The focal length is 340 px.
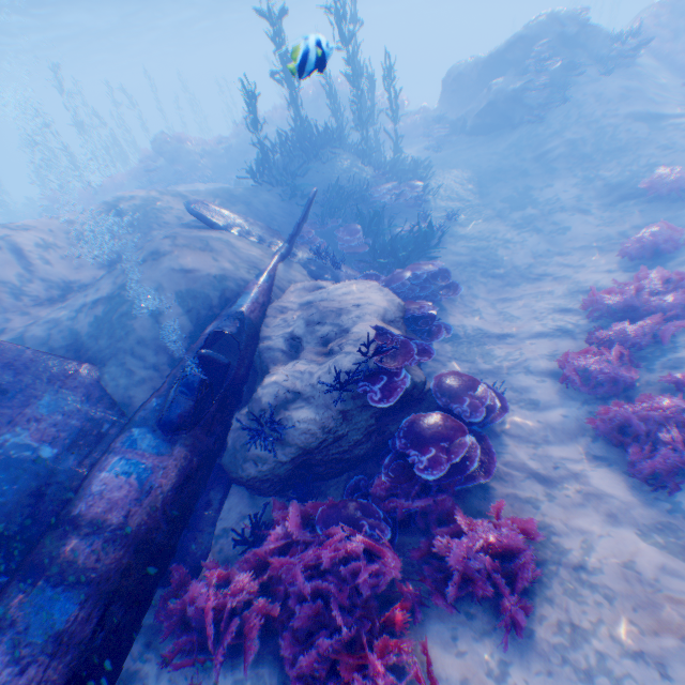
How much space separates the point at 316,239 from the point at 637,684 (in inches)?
412

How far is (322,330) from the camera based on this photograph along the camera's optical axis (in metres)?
6.29

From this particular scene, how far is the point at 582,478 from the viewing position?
5277mm

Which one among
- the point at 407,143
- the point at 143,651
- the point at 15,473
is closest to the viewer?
the point at 143,651

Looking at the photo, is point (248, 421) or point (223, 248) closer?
point (248, 421)

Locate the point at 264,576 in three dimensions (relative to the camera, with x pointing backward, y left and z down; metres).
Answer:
(-4.24, 0.96, 2.89)

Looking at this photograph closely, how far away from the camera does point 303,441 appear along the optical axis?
523cm

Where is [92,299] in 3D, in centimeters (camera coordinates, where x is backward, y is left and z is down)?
(-679, 496, -86)

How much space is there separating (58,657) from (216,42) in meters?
73.0

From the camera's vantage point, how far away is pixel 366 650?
3.49 meters

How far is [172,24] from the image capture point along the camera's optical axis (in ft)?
125

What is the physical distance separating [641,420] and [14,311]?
12.1 m

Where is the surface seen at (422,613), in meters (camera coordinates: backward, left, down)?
(-3.91, -0.91, 3.10)

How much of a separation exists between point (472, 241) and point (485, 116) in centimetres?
821

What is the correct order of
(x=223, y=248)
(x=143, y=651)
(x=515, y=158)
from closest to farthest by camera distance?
(x=143, y=651) < (x=223, y=248) < (x=515, y=158)

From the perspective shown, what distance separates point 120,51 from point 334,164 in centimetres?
5311

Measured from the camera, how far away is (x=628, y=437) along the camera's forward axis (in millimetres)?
5434

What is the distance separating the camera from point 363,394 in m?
5.36

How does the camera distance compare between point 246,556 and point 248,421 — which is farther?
point 248,421

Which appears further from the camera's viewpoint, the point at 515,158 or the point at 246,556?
the point at 515,158

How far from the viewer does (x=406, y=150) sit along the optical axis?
21016 millimetres

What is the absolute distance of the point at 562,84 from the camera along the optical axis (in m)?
14.3

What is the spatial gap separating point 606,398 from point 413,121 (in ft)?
71.7
